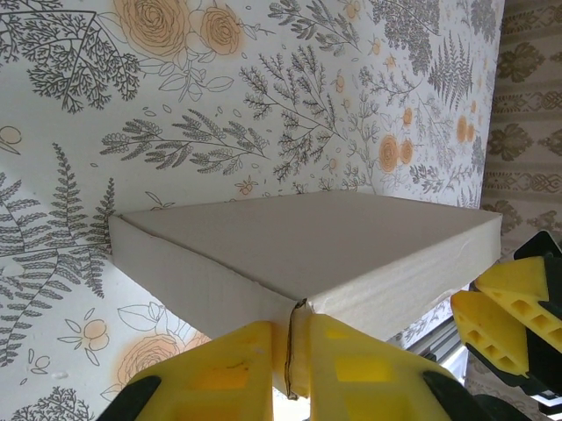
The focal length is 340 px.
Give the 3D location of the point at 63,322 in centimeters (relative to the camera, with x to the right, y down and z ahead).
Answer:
(-10.7, 5.4, 16.4)

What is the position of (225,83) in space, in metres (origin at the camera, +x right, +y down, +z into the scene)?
(-0.036, -0.079, 0.211)

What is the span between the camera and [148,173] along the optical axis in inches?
7.27

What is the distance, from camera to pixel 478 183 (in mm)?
591

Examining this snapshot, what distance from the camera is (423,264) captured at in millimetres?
140

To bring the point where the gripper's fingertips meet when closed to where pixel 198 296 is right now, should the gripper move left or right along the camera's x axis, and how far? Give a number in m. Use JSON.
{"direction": "left", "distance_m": 0.032}

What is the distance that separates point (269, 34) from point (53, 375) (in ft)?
0.766

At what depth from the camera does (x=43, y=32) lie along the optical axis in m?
0.145

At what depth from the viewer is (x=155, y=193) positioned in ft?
0.619

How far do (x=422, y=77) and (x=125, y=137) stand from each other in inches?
13.77

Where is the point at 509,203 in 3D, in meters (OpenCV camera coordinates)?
(0.417, -0.013, 0.626)

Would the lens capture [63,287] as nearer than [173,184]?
Yes

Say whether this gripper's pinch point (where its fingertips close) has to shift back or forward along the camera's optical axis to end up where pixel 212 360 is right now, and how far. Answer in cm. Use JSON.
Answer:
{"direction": "back", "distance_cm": 2.2}

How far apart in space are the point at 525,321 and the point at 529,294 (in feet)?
0.070

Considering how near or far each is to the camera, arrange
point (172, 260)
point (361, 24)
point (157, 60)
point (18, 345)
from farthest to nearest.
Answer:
point (361, 24), point (157, 60), point (18, 345), point (172, 260)

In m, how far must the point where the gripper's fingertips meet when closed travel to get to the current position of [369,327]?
0.036

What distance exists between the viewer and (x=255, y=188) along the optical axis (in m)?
0.239

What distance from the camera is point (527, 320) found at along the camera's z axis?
20.5cm

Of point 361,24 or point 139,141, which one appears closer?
point 139,141

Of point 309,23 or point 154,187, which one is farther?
point 309,23

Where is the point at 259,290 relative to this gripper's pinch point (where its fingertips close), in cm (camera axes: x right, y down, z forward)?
(-0.9, -1.2, 0.4)

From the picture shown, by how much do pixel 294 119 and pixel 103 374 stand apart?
0.665 feet

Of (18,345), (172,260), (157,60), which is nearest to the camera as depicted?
(172,260)

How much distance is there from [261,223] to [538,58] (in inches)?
26.54

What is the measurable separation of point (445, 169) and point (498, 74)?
1.000 ft

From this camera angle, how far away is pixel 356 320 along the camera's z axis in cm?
10.9

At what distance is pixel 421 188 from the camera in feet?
1.412
